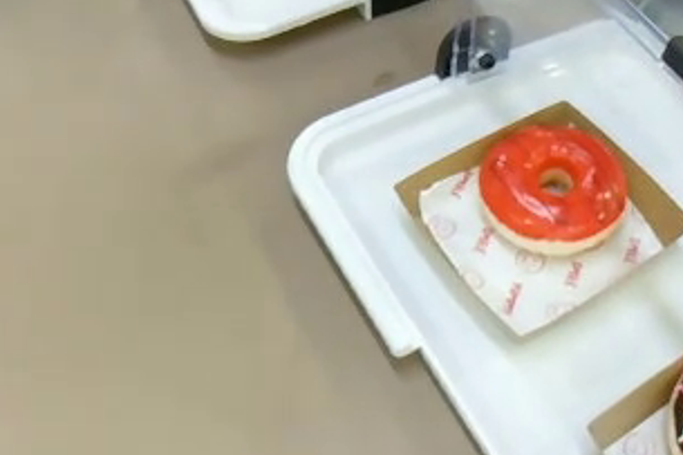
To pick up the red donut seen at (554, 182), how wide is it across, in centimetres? 9.1 centimetres
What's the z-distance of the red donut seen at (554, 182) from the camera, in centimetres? 49.9 centimetres
